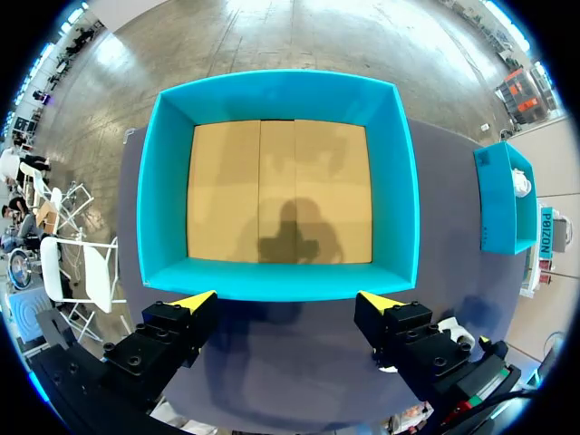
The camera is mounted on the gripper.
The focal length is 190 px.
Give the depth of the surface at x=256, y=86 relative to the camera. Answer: approximately 0.232 m
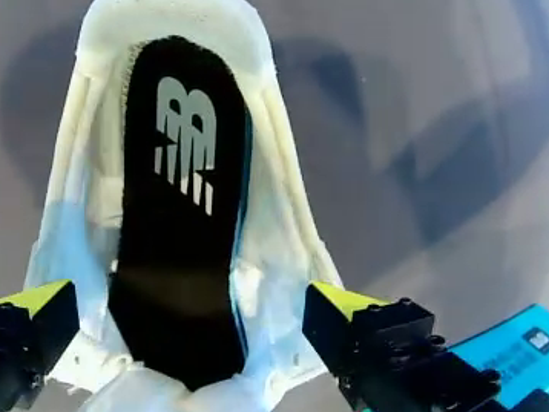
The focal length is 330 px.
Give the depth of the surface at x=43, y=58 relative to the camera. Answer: approximately 0.135 m
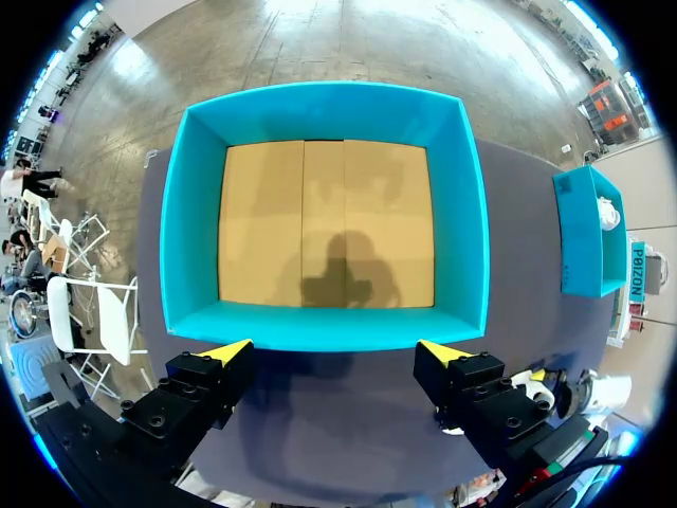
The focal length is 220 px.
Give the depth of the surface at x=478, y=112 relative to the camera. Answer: approximately 1.132 m
